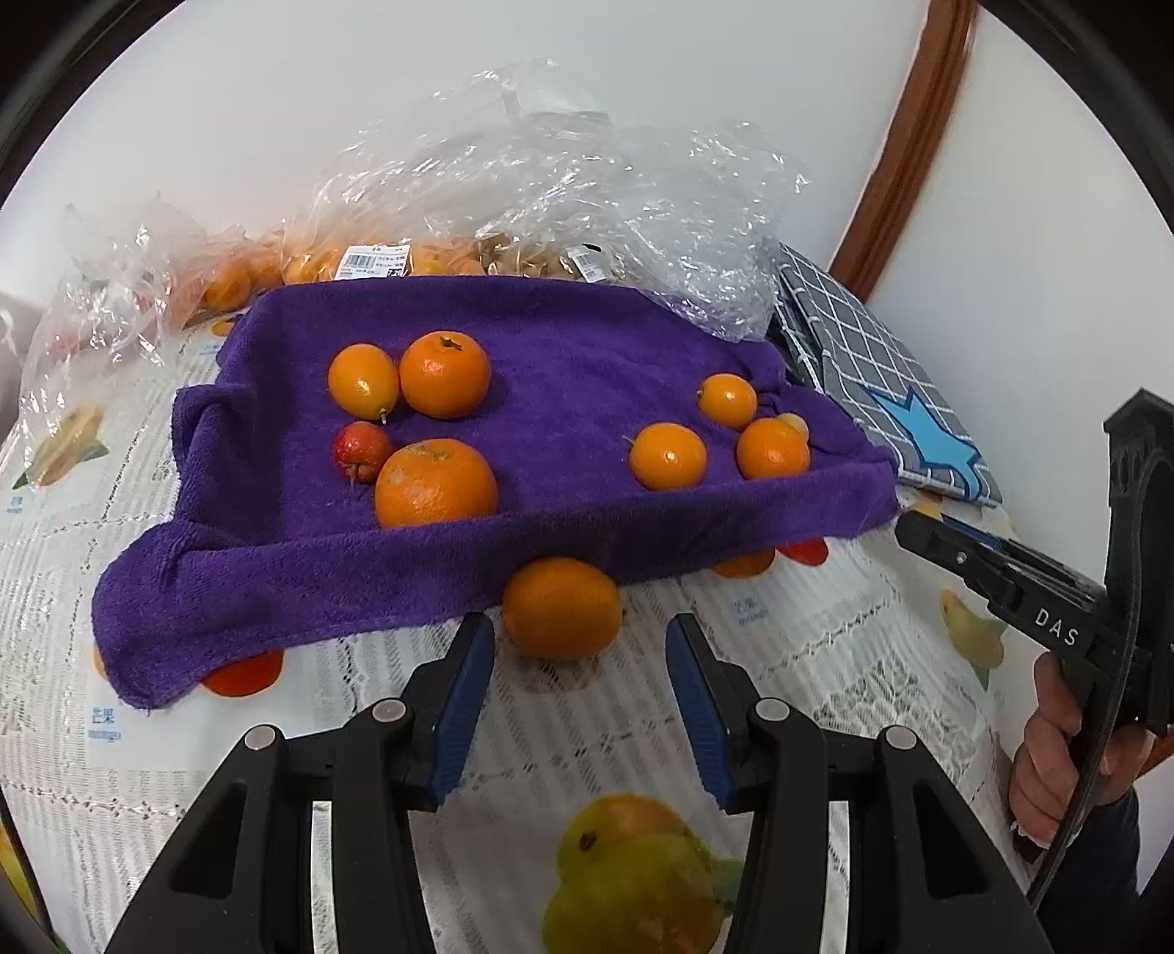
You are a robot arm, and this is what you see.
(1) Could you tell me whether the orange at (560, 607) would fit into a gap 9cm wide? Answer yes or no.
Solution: yes
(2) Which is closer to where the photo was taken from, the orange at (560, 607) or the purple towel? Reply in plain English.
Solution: The purple towel.
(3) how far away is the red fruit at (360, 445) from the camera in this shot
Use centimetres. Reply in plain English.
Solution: Its depth is about 15.2cm.
